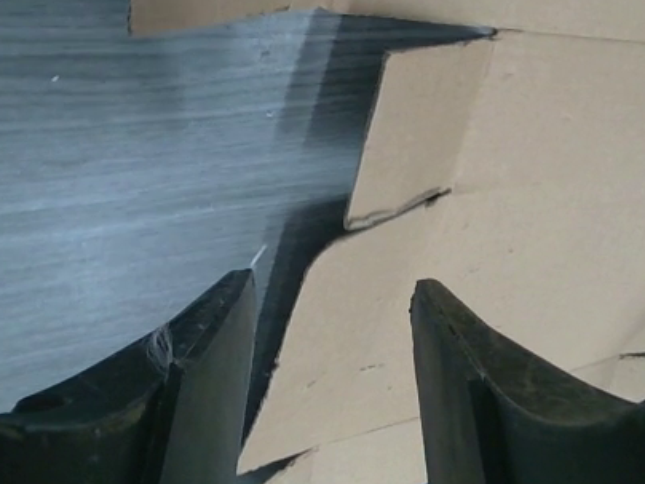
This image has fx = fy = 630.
Between the spot at (185,372) and the spot at (425,69), which is nearer the lens?
Answer: spot at (185,372)
What's the range from the camera to the spot at (281,71) (cm)? Number only.
Answer: 16.8
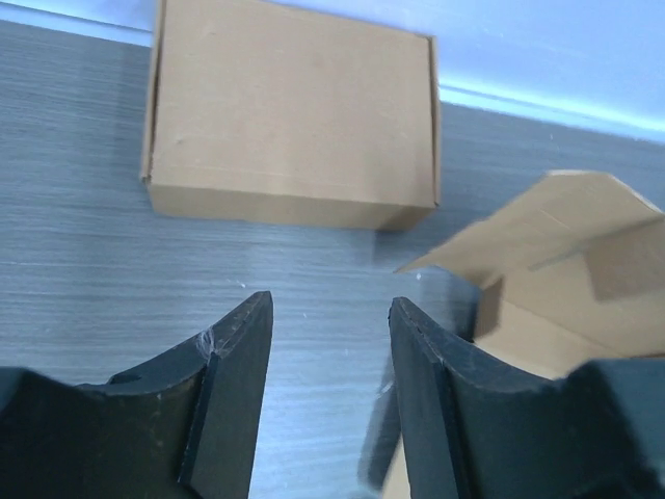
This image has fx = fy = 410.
Between the spot at (499,125) and the spot at (302,338), which is nearer the lens?
Answer: spot at (302,338)
What's the range from the camera to the spot at (276,441) (cm)? Number only.
Answer: 37.5
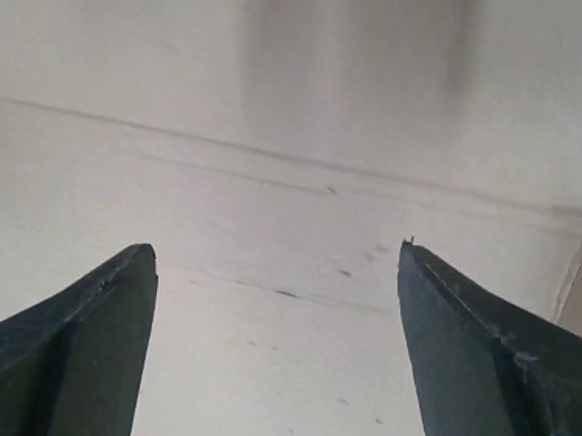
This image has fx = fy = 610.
Between the spot at (418,273) and the spot at (401,65), which is nearer the lens?
Answer: spot at (418,273)
What's the range from the camera to the spot at (540,13) (cm)? Number only.
Answer: 15.6
